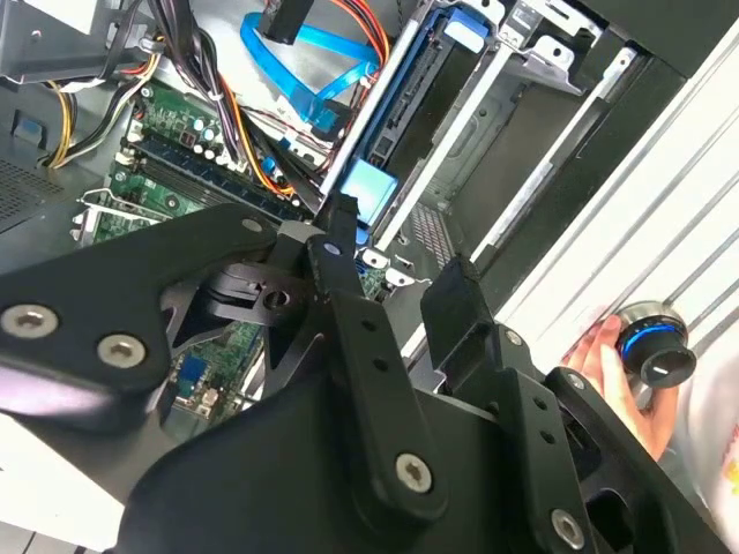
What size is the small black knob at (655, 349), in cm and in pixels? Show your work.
Real size: about 7.7 cm
Edge pixels: (641, 302), (667, 387)
Size in pixels = sqrt((667 - 641)^2 + (387 - 302)^2) = 89 px
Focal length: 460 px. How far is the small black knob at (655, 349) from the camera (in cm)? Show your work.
Depth = focal length * real size / size in pixels = 460 * 7.7 / 89 = 39.8 cm
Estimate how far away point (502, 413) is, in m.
0.091
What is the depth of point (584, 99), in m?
0.190
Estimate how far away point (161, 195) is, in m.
0.367
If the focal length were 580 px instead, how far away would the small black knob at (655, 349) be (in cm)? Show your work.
Depth = focal length * real size / size in pixels = 580 * 7.7 / 89 = 50.2 cm
